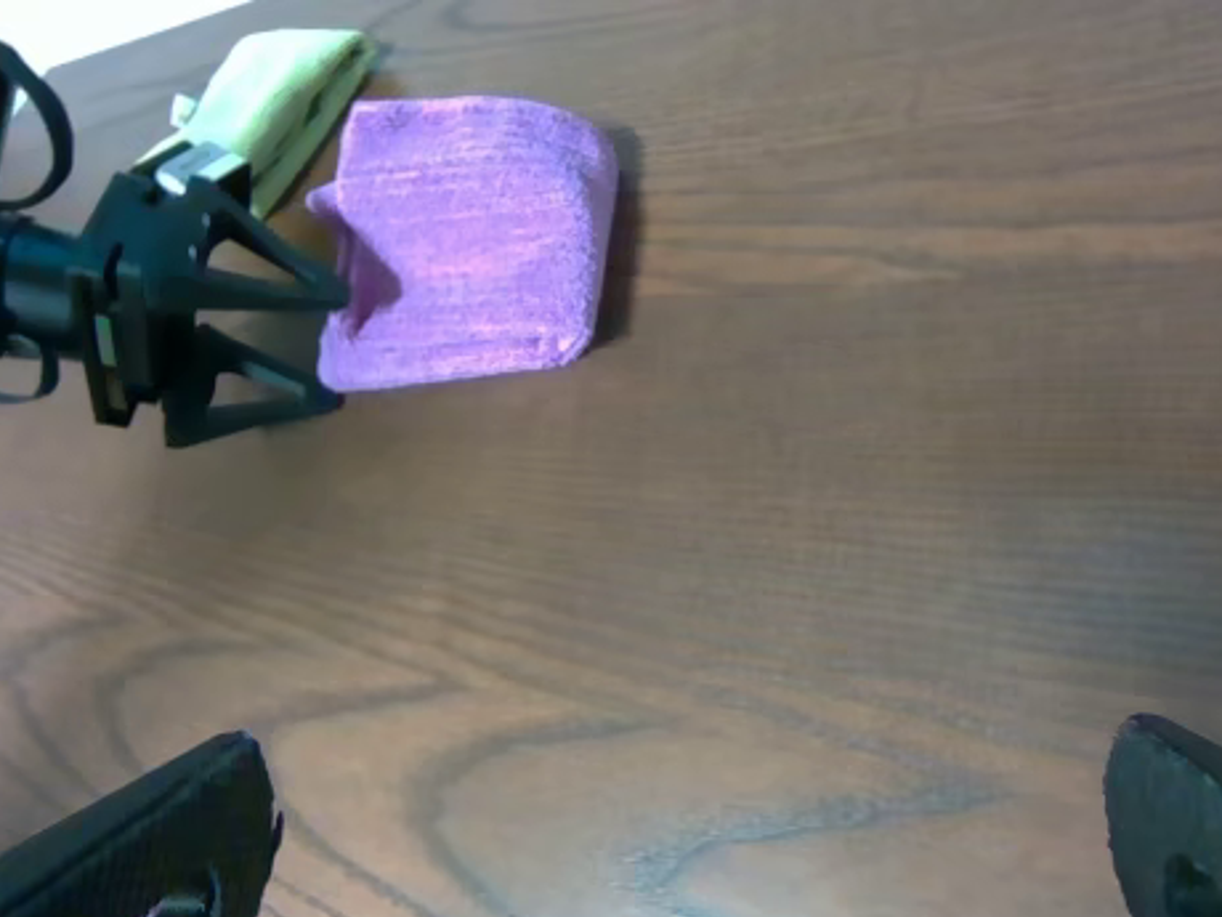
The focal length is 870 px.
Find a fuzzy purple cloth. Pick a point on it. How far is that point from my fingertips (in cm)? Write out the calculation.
Where the fingertips would meet: at (667, 792), depth ≈ 9.5 cm
Fuzzy purple cloth: at (468, 198), depth ≈ 38.4 cm
Forward = object depth − fingertip depth = 38.4 − 9.5 = 28.9 cm
Right of the fingertips ≈ -8.9 cm
Down from the fingertips ≈ -15.8 cm
Straight-line distance = √(forward² + right² + down²) = √(28.9² + (-8.9)² + (-15.8)²) = 34.1 cm
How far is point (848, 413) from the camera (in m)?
0.312
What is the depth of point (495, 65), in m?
0.521
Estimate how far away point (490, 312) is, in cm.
37.2
